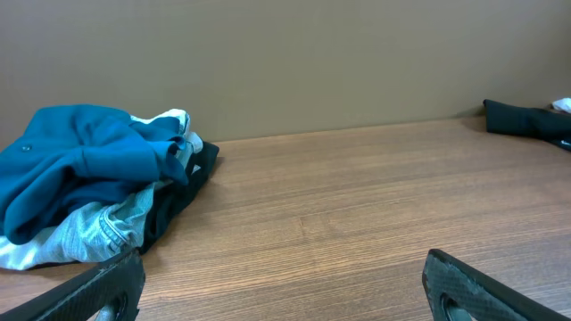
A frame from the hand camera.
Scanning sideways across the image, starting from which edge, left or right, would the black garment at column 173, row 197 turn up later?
Right.
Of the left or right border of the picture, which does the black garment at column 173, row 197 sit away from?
Right.
